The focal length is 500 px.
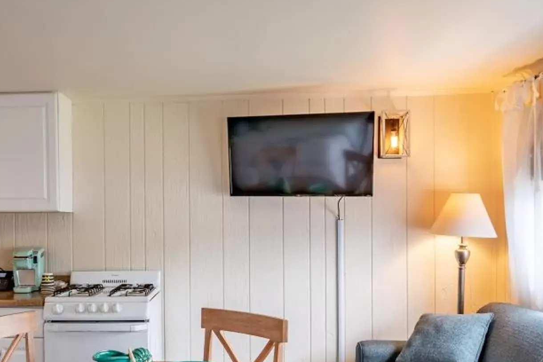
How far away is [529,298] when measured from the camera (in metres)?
3.16

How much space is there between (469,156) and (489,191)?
284 mm

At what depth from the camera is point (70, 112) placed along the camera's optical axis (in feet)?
11.3

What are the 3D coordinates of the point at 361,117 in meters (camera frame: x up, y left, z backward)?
(0.40, -0.54, -3.50)

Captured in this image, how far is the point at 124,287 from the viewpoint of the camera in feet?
10.5

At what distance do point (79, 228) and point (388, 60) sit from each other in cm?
230

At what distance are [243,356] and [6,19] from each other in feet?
8.56

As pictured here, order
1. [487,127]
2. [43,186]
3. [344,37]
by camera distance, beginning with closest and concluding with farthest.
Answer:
1. [344,37]
2. [43,186]
3. [487,127]

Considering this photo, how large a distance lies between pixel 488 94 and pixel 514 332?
1.68 metres

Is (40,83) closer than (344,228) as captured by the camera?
Yes

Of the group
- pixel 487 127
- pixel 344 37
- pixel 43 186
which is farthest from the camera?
pixel 487 127

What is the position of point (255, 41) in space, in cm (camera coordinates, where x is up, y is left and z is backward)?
(67, 12, -255)

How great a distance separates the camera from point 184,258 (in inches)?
137

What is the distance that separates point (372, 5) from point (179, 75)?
49.8 inches

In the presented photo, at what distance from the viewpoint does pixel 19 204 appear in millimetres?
3110

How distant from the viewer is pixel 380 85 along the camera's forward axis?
138 inches

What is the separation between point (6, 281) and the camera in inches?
126

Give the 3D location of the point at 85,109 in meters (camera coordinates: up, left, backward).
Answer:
(0.51, 1.39, -3.49)

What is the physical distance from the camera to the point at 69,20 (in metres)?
2.11

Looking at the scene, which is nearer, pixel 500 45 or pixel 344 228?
pixel 500 45

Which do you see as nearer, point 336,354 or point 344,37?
point 344,37

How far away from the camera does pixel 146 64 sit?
279 cm

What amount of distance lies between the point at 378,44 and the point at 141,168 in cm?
176
